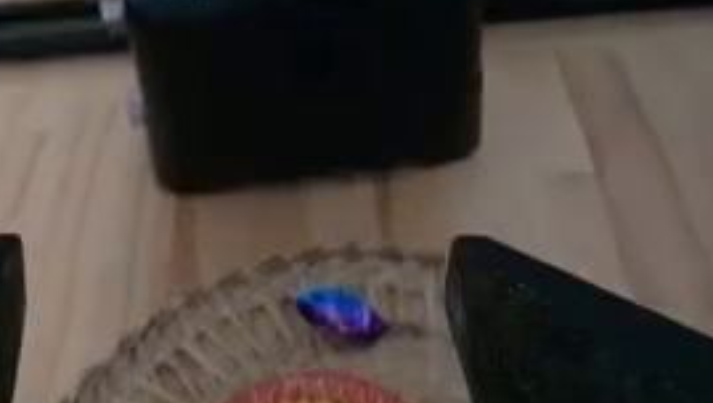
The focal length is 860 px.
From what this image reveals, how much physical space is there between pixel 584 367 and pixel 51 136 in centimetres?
61.9

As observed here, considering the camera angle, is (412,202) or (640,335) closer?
(640,335)

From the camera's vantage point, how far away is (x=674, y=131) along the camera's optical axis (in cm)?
62.7

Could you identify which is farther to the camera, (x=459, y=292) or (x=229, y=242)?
(x=229, y=242)

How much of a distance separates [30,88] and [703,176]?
0.50m

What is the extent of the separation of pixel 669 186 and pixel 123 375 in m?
0.36

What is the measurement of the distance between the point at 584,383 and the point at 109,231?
1.725 feet

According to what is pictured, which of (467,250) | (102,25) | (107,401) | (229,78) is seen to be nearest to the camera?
(467,250)

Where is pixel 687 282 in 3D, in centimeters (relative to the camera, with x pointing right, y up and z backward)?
(18.4, -4.4, -54.4)

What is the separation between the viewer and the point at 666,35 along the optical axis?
69.6 cm

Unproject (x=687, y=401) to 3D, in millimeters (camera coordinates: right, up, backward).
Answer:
(25, -15, -74)

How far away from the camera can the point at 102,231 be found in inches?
22.68

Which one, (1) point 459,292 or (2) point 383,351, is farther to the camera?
(2) point 383,351

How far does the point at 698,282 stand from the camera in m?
0.54

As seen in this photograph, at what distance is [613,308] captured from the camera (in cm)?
9.2

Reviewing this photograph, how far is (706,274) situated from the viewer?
546mm

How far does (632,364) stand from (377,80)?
0.48 metres

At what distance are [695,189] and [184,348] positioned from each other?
1.098 feet

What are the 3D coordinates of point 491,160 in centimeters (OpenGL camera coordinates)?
(8.8, 2.9, -61.5)

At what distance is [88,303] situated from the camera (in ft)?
1.76

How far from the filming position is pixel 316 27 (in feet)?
1.68

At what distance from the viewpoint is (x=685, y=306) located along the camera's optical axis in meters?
0.53

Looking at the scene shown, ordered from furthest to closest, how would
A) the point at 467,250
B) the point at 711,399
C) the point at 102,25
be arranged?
the point at 102,25
the point at 467,250
the point at 711,399
